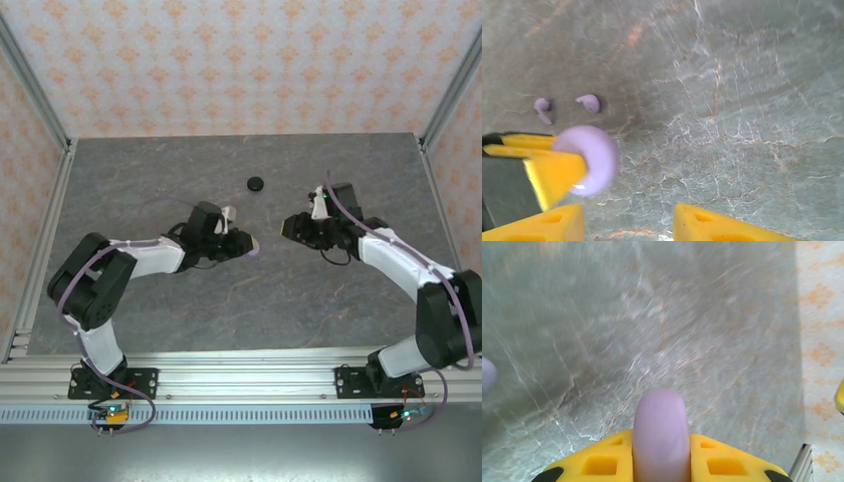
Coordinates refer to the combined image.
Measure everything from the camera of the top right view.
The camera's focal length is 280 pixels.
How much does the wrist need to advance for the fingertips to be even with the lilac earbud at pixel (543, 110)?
Roughly 22.0 cm.

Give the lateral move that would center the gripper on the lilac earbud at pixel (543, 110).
Best guess: 9.7 cm left.

